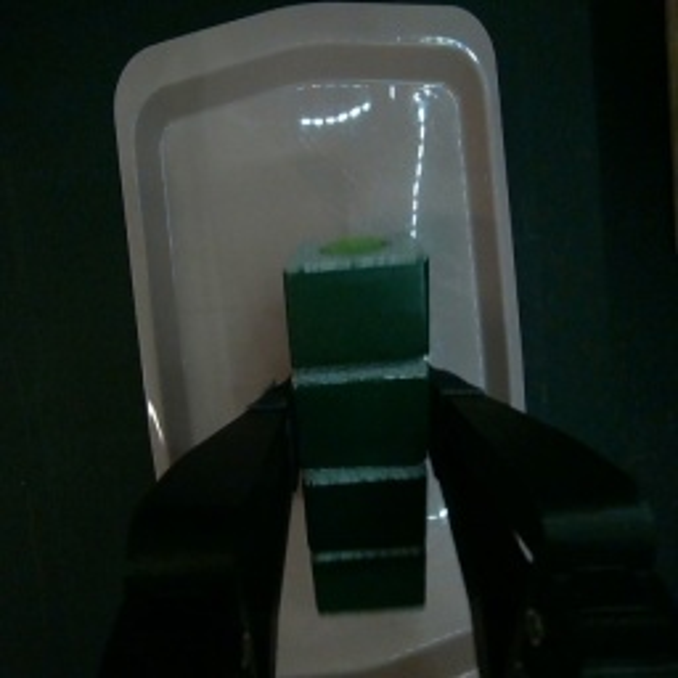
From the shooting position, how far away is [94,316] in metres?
0.173

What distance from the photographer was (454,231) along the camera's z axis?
0.181 m

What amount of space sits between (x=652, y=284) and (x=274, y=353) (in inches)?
6.87

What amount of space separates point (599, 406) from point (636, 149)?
9.0 centimetres

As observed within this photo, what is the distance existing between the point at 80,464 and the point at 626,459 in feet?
0.795

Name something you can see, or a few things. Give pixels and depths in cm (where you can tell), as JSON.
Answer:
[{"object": "roll", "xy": [358, 425]}, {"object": "plate", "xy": [186, 239], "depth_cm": 17.2}]

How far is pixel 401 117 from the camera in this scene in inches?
7.02

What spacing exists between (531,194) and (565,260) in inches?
1.08

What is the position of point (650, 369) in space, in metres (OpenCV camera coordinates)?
(0.143, 0.011, 0.191)

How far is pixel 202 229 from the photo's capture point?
6.80 inches

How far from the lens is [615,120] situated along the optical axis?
18.8 centimetres

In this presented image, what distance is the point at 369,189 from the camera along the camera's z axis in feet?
0.583

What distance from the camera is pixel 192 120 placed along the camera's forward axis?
172 millimetres

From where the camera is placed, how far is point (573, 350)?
18.7 cm

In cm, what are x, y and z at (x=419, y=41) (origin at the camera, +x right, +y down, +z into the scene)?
(3.3, -9.3, 17.2)
